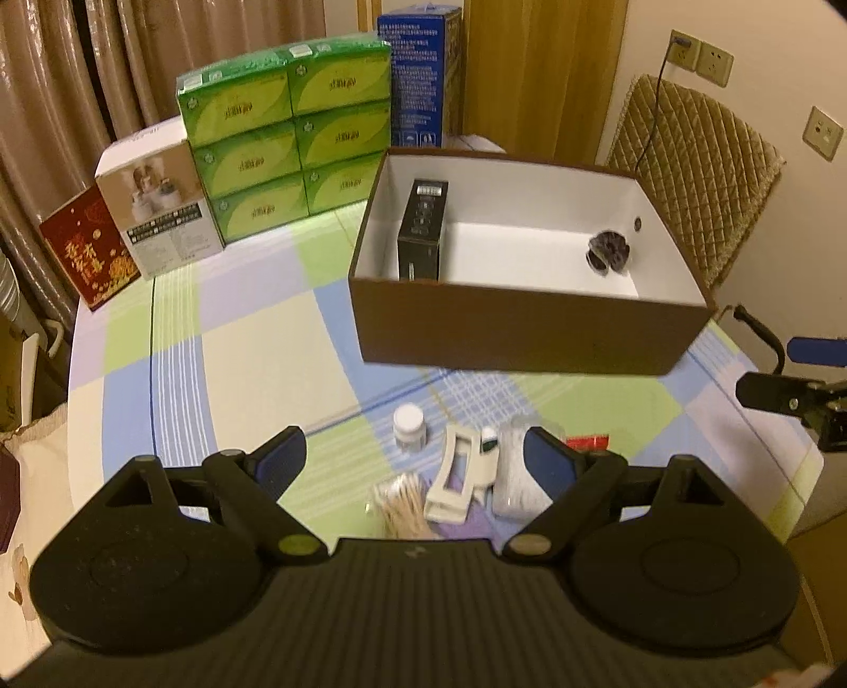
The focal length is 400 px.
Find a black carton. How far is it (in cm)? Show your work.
Pixel: (421, 233)
Edge pixels: (400, 228), (441, 232)
Apparent span = √((441 - 400)² + (232 - 228)²) = 41 px
Real span ≈ 4.2 cm
Depth = focal length × real span / apparent span = 400 × 4.2 / 41 = 41.0 cm
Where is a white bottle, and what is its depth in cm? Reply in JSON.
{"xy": [407, 426], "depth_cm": 30.7}
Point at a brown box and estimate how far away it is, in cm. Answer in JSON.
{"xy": [530, 337], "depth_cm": 34.0}
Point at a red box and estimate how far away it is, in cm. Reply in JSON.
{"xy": [87, 254], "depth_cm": 37.7}
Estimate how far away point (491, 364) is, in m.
0.379
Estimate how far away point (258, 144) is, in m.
0.421
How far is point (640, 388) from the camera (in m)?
0.370
